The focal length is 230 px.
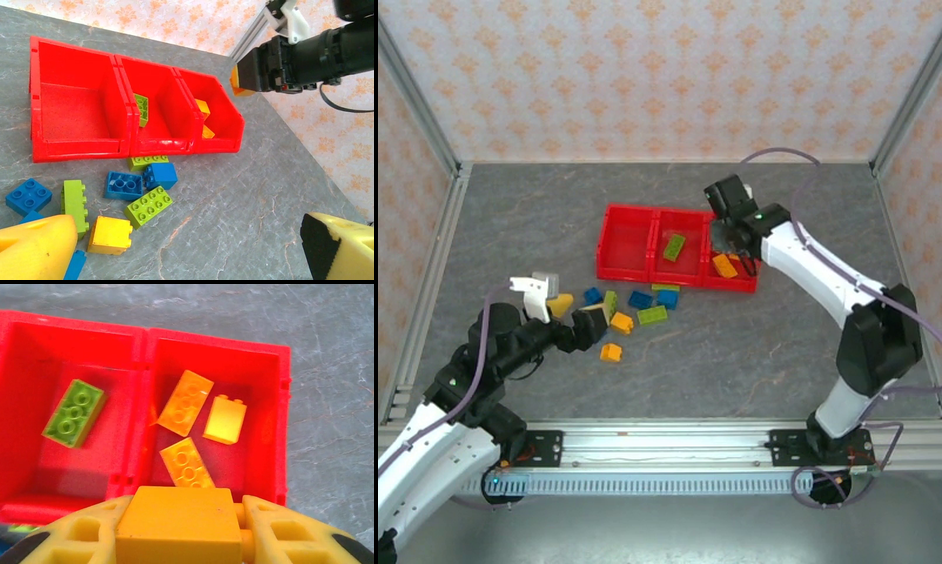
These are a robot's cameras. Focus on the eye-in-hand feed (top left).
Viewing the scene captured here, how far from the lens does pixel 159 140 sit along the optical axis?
36.5cm

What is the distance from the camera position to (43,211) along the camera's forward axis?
0.875 feet

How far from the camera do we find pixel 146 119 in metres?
0.408

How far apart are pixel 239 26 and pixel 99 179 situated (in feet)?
2.532

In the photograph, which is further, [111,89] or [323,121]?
[323,121]

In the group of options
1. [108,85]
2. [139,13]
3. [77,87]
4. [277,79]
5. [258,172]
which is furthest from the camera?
[139,13]

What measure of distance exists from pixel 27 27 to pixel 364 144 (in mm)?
882

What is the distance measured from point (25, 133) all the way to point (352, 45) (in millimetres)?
412

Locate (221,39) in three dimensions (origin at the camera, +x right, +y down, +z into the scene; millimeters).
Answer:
(139, -377, 846)

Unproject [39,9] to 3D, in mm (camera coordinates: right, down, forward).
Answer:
(-319, -292, 504)

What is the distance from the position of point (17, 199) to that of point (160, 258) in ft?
0.597

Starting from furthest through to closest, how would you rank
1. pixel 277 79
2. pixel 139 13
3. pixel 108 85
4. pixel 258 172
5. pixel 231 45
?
pixel 231 45
pixel 139 13
pixel 258 172
pixel 108 85
pixel 277 79

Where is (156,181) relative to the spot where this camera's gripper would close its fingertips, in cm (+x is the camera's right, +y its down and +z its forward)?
(-4.1, 2.5, 23.9)

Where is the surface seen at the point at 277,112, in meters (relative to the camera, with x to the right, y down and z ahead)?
(0.342, -0.104, 0.842)

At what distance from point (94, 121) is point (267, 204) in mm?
367

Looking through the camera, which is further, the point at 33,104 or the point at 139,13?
the point at 139,13

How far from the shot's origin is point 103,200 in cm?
30.9

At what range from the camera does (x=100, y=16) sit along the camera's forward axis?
57.9cm

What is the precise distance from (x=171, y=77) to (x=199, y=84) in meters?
0.093

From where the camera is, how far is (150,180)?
0.335 m

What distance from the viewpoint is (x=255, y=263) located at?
364mm

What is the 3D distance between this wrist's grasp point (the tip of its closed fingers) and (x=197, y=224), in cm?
28.1

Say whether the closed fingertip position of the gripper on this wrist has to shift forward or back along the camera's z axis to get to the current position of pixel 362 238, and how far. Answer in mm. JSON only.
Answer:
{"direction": "back", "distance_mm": 25}

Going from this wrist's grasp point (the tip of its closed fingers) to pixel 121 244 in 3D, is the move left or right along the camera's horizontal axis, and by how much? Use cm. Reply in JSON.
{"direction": "left", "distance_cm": 7.2}

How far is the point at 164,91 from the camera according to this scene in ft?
1.539

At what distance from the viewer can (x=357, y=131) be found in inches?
26.15

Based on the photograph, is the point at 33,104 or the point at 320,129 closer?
the point at 33,104
